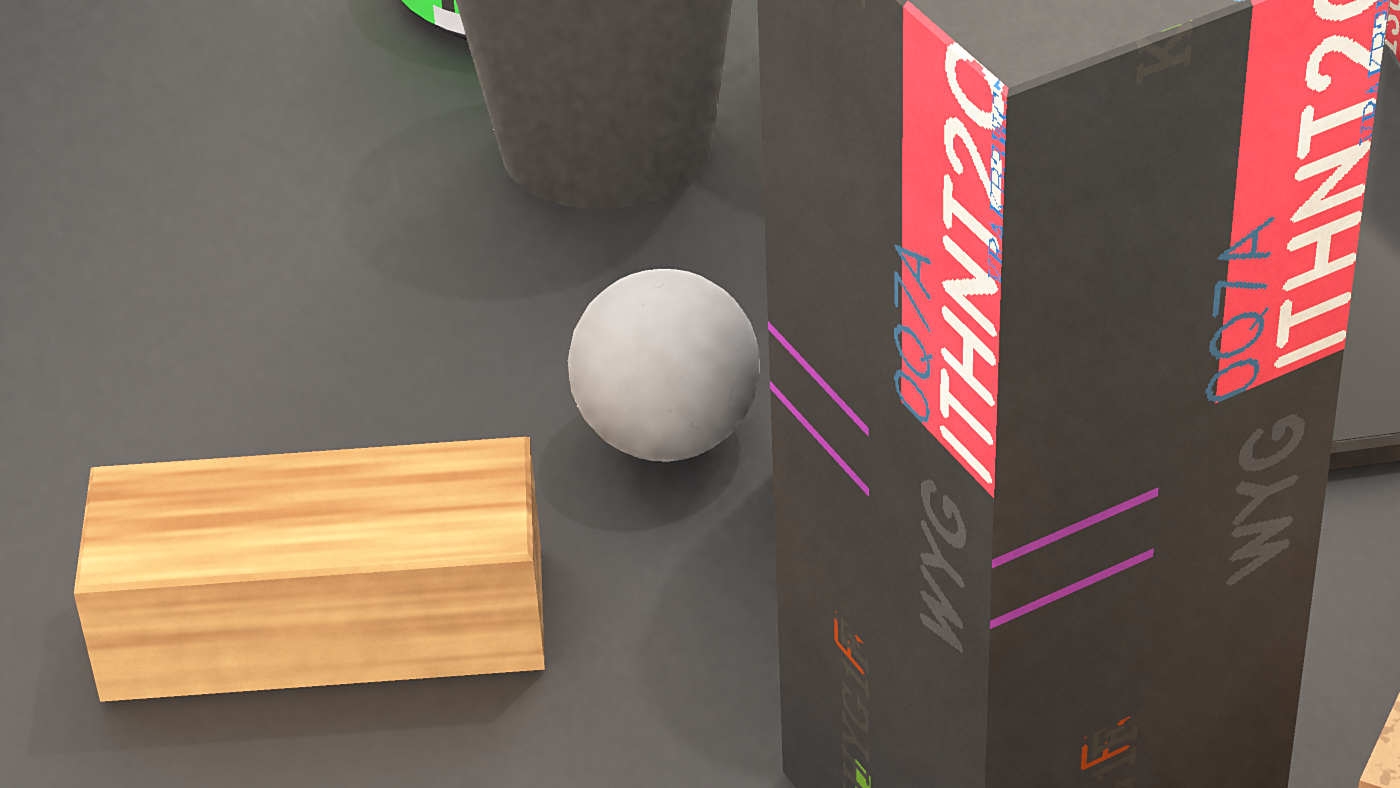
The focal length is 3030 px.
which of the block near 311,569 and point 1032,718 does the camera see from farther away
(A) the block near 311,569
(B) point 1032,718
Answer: A
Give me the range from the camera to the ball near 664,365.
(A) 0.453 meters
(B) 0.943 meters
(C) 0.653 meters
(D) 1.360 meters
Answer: C
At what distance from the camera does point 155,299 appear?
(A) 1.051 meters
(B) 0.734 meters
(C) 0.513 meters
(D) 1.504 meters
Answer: B
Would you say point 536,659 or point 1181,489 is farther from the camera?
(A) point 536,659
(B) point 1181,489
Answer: A
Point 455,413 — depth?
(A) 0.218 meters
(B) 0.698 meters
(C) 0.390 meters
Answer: B
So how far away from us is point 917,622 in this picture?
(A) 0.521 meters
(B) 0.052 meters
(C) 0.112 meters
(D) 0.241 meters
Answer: A
